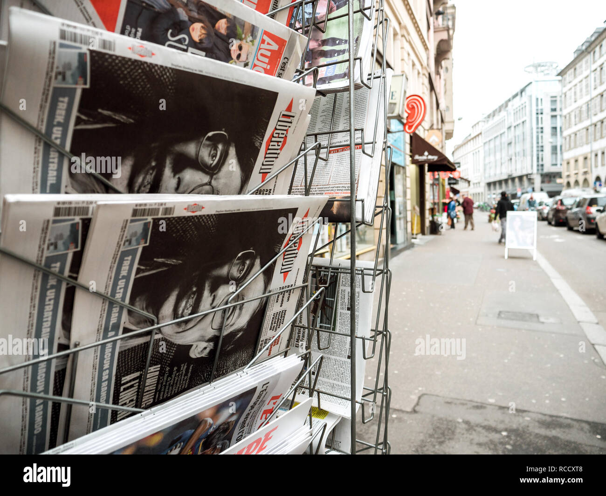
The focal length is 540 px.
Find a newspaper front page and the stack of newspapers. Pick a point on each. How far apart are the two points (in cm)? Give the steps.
Newspaper front page: pixel (181, 288), depth ~ 61.9 cm
Stack of newspapers: pixel (211, 420), depth ~ 65.4 cm
Difference in the image plane ~ 16.4 cm
Depth difference = 65.4 - 61.9 = 3.5 cm
Straight-line distance = sqrt(difference in the image plane**2 + depth difference**2) = sqrt(16.4**2 + 3.5**2) = 16.8 cm
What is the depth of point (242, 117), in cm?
65.3
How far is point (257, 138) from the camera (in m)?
0.687
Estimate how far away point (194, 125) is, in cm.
60.3
